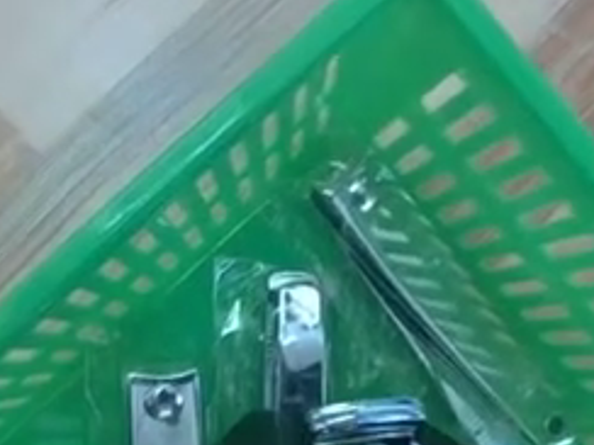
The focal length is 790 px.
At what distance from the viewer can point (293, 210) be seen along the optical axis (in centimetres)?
17.0

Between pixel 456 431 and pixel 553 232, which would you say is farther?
pixel 456 431

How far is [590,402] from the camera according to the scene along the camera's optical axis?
169 millimetres

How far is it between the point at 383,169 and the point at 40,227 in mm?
76

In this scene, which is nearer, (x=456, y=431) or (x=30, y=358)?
(x=30, y=358)

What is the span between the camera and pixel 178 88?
177 mm

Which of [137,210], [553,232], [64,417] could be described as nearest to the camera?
[137,210]

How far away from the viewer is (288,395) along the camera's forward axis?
15.8 cm

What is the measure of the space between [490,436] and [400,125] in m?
0.071

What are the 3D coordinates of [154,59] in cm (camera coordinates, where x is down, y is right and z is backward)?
(-3.5, -3.2, -17.7)

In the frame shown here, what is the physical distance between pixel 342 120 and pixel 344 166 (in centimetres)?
1.0

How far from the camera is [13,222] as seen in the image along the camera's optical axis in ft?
0.563

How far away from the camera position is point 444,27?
0.414ft

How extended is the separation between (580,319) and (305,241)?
58 millimetres

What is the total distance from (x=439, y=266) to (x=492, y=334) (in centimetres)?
1.9

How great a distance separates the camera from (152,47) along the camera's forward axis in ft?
0.582

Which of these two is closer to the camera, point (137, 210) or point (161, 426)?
point (137, 210)

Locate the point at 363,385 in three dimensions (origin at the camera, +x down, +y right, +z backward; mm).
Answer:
(36, 15, -171)

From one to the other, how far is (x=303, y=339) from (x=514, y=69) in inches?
2.66

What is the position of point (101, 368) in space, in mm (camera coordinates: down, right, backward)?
(31, -41, -162)

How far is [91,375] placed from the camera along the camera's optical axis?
0.162 meters

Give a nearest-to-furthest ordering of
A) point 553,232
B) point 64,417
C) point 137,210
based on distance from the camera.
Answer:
1. point 137,210
2. point 553,232
3. point 64,417

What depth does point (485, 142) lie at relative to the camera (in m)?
0.138
